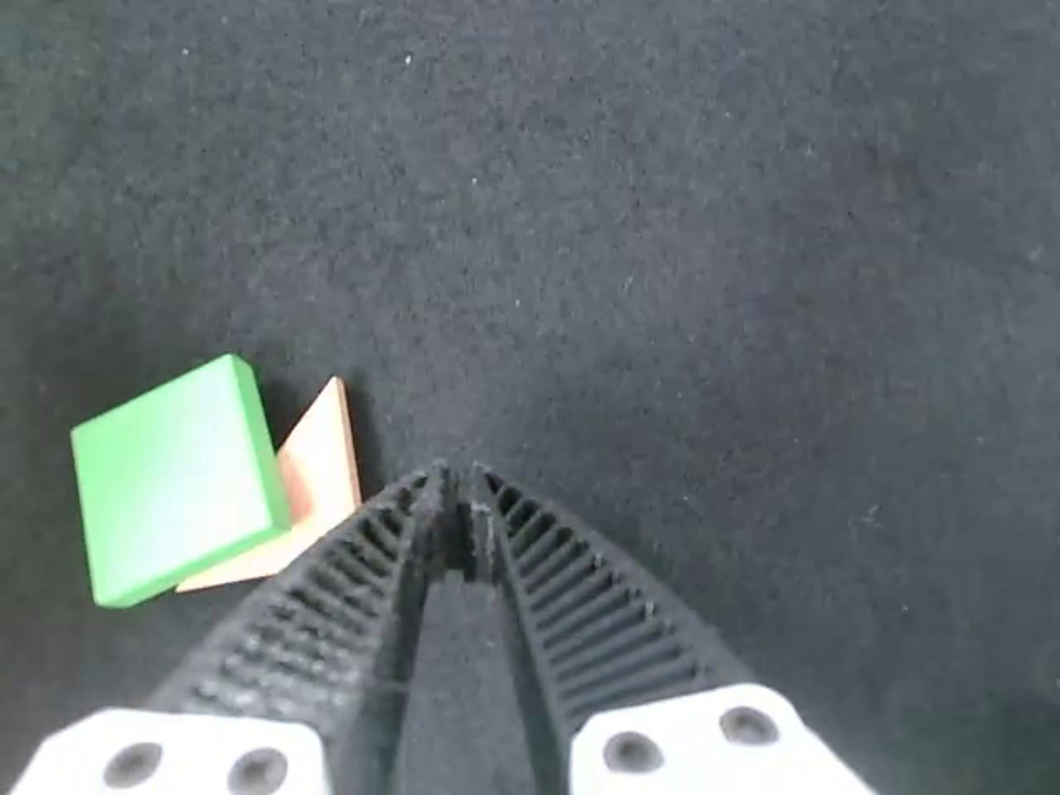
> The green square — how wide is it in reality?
Best guess: 36 mm.
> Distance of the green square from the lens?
It's about 133 mm away.
